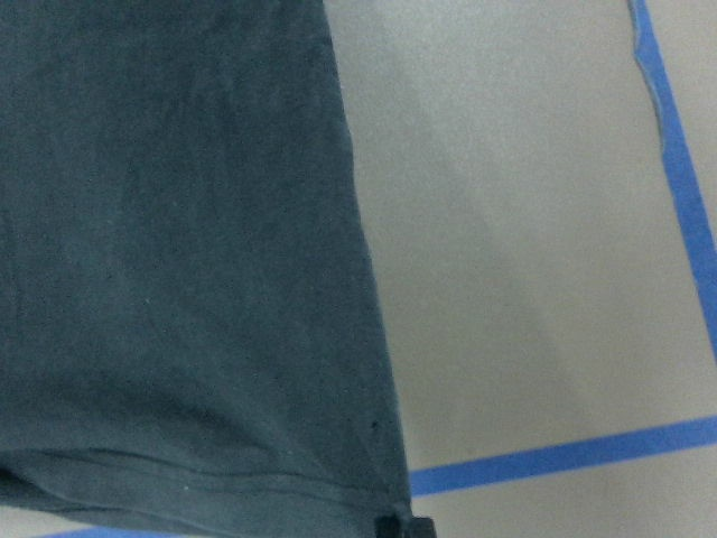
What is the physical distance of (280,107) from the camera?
8.15 inches

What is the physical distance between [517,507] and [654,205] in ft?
0.400

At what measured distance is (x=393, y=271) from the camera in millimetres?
204

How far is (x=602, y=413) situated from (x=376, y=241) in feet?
0.344

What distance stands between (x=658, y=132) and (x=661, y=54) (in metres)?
0.030

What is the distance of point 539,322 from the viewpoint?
0.638 feet

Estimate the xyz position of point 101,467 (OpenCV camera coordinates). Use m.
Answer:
(-0.102, 0.079, 0.204)

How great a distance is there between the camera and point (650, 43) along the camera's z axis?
19.4 centimetres

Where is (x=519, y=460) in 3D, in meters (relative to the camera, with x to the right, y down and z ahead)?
(0.059, 0.072, 0.192)

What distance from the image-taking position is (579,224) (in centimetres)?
19.5

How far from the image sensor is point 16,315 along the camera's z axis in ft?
0.705

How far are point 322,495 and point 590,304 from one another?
4.72 inches

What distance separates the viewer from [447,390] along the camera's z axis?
198 mm

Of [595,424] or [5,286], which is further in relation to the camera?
[5,286]

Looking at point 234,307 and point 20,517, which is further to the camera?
point 20,517

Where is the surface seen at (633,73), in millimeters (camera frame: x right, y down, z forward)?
(103, -73, 195)

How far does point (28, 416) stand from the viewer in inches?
8.11

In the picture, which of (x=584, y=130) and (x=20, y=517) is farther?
(x=20, y=517)

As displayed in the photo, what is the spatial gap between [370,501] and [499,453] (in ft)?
0.174

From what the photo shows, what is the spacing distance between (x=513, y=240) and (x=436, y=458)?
0.088 m

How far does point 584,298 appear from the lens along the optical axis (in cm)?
19.3
